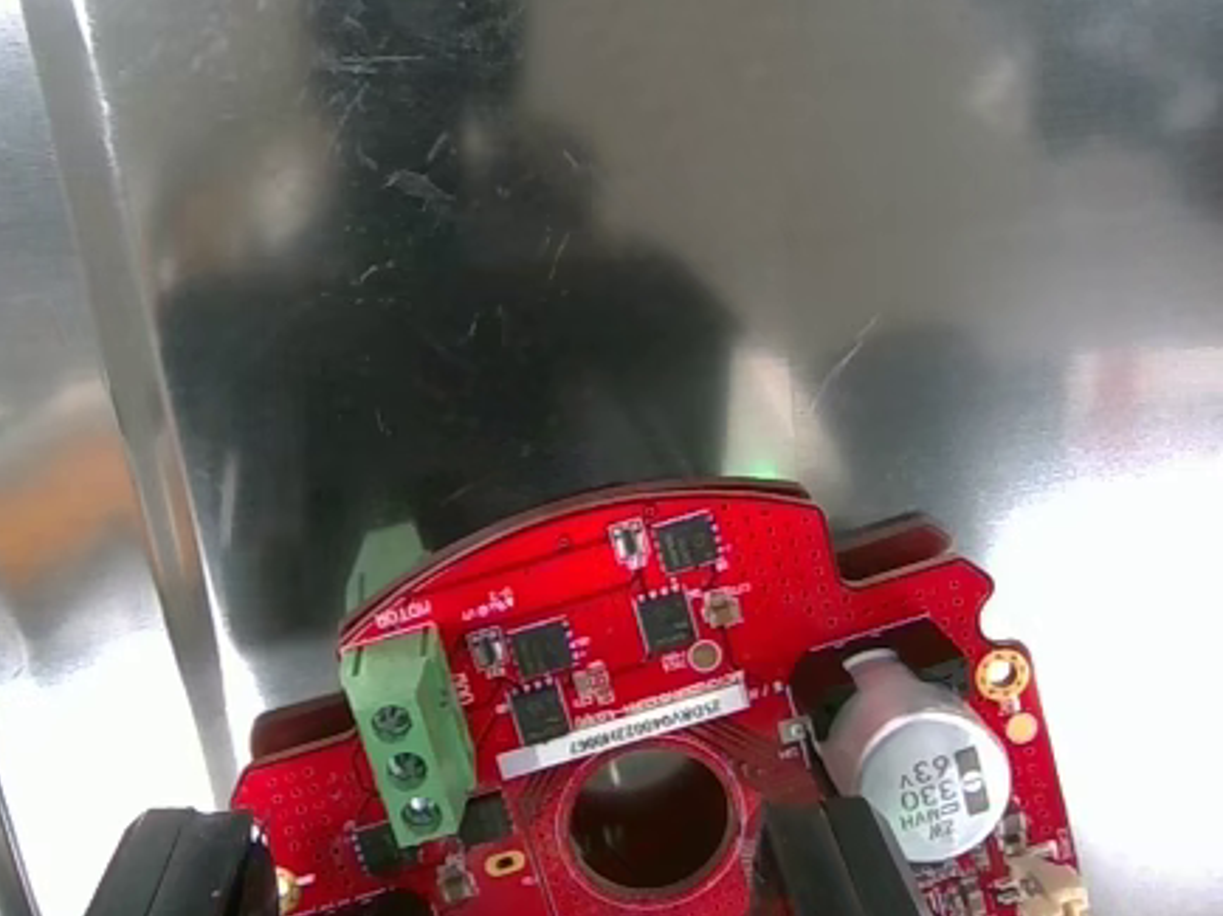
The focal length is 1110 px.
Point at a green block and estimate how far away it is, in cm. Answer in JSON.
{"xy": [407, 714], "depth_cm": 10.9}
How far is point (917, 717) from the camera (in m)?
0.105
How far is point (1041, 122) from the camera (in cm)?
11.0
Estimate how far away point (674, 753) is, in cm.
12.1
